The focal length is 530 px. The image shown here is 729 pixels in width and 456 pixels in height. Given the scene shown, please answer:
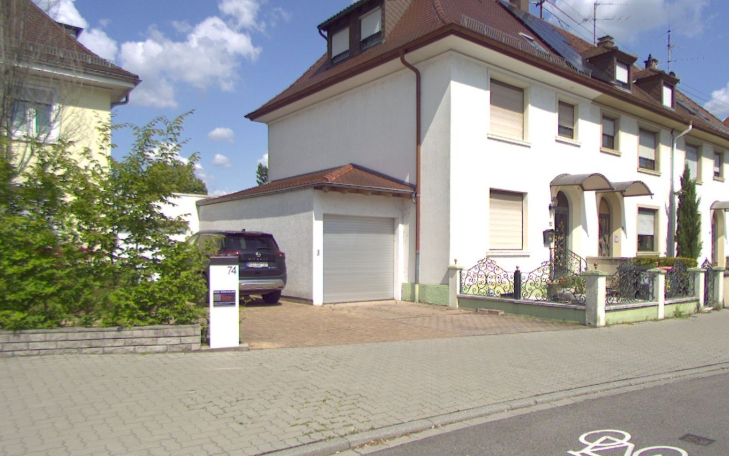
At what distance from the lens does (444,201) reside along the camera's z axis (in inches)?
510

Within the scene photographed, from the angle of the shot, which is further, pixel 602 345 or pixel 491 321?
pixel 491 321

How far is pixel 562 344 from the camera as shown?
797 cm

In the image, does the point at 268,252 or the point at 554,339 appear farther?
the point at 268,252

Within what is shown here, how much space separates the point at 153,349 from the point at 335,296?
6.64 metres

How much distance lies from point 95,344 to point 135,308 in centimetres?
60

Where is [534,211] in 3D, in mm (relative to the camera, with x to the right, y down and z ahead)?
(4794, -453, 14903)

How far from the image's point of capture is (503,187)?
1407cm

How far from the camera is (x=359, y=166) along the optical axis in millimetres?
15793

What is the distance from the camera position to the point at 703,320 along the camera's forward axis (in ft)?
34.9

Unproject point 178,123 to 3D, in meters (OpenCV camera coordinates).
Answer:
(-2.36, -1.27, 6.92)

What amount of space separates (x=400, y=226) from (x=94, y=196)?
28.1ft

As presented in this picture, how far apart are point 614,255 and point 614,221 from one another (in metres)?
1.14

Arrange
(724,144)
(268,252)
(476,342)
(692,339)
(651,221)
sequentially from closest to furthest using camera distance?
(476,342) < (692,339) < (268,252) < (651,221) < (724,144)

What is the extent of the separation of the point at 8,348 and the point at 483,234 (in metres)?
10.3

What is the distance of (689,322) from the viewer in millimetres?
10286

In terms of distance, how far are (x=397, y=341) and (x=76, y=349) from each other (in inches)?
164

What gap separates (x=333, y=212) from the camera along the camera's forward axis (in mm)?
12838

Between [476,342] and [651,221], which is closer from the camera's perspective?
[476,342]

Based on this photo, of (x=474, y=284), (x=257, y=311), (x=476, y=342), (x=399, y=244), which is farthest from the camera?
(x=399, y=244)

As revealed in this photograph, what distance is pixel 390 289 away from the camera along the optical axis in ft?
46.2

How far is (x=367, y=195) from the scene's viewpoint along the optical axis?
44.2 feet

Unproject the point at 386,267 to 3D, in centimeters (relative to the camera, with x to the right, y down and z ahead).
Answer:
(61, 101, 1418)
